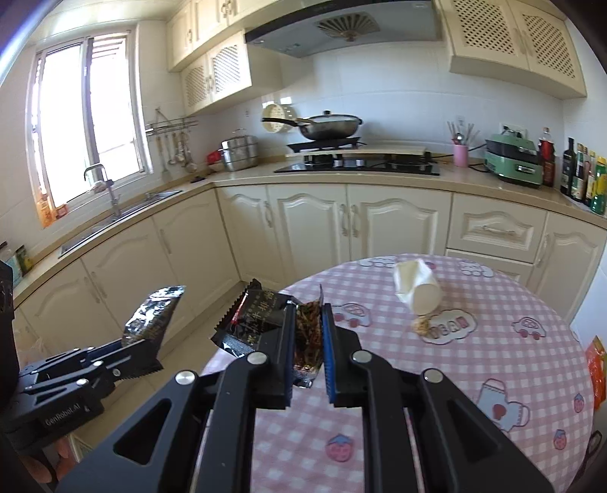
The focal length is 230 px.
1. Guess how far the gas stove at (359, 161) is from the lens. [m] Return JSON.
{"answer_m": 0.896}
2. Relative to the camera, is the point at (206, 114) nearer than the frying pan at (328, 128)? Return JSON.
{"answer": false}
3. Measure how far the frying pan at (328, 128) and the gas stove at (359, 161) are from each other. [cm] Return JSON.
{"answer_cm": 27.0}
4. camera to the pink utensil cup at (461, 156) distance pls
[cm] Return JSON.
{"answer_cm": 88.1}
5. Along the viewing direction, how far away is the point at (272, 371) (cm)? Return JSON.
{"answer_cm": 7.5}
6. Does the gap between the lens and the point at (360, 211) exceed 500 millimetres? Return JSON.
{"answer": true}
